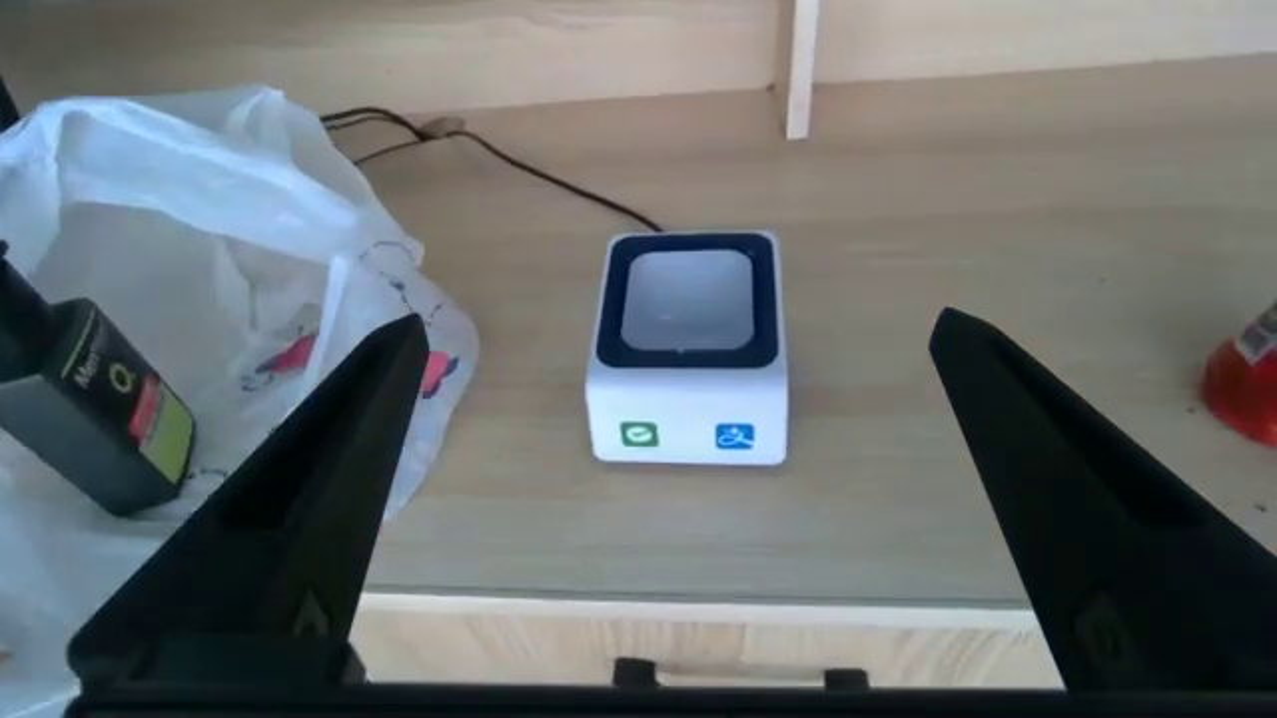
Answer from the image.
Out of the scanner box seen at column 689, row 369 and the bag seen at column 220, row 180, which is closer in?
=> Pretty sure it's the scanner box.
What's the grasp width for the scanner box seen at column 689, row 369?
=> I'd put it at 9.1 cm.
